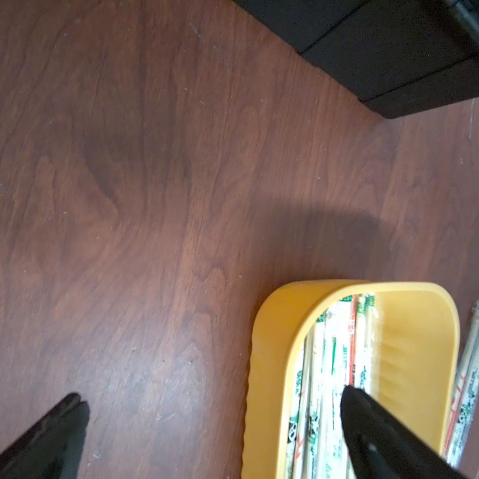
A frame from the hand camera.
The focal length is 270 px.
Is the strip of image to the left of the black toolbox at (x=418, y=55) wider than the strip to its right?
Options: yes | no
yes
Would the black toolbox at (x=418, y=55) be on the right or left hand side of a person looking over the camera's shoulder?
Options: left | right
right
